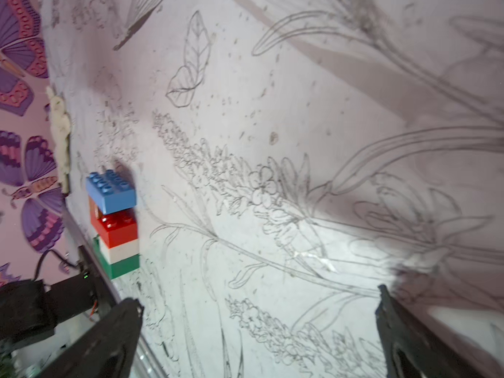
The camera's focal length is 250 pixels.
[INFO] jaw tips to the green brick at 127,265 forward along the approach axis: 150 mm
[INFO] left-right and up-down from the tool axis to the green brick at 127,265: Left: 154 mm, down: 134 mm
